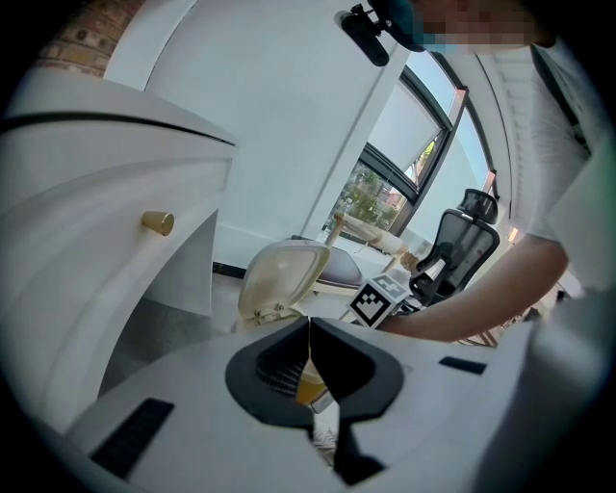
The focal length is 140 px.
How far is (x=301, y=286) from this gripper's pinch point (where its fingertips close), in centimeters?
27.0

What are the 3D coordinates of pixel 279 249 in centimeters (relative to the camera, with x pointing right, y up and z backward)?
(-4.4, -0.7, -22.1)

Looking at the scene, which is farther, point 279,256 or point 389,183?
point 389,183

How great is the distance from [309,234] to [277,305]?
20.93 inches

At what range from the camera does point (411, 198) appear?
3.975 feet

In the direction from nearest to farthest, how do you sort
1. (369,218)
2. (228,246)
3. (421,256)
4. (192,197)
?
1. (192,197)
2. (228,246)
3. (369,218)
4. (421,256)

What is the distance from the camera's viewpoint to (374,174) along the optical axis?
1089 mm

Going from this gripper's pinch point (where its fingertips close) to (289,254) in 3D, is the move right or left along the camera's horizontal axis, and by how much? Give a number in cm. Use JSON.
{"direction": "left", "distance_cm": 4.0}

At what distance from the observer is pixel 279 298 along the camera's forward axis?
360 mm

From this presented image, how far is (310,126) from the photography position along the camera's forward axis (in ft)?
1.850

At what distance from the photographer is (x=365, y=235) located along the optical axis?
407mm

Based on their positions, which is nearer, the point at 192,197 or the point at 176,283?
the point at 192,197

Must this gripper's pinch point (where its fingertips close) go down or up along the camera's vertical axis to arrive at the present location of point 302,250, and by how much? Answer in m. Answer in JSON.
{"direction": "up", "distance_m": 0.044}

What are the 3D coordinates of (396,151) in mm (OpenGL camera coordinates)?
(802, 856, -1076)

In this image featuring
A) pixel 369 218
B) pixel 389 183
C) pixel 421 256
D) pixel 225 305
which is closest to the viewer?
pixel 225 305

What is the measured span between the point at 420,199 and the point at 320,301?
1.350 m

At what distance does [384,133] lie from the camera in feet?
3.166

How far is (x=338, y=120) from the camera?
22.32 inches

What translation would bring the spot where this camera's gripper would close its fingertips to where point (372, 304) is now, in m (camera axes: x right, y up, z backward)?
(0.092, -0.040, -0.098)

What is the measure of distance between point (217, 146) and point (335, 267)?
2.094ft

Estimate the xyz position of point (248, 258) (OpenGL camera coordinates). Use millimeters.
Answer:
(-360, -80, -849)

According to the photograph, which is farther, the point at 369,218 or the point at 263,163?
the point at 369,218

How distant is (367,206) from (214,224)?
4.010 ft

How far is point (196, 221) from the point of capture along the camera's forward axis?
8.31 inches

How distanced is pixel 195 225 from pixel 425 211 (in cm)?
197.1

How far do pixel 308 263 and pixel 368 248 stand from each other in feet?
3.923

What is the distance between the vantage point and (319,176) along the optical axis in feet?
2.279
